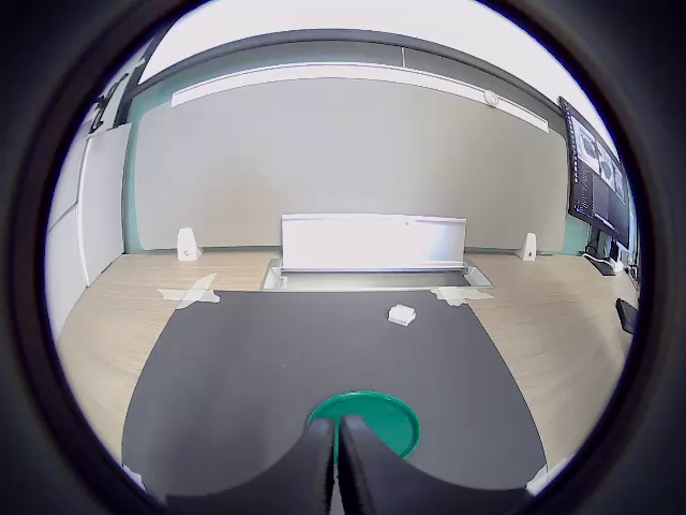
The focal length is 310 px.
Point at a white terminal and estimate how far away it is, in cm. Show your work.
Location: (403, 314)
Endpoints: (389, 311), (414, 318)
Span in pixels = sqrt((414 - 389)^2 + (318 - 311)^2) = 26 px
Real span ≈ 3.0 cm
Distance = focal length * real span / span in pixels = 310 * 3.0 / 26 = 35.8 cm
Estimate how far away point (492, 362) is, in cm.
26.6
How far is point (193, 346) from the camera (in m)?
0.276
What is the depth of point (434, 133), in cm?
42.9
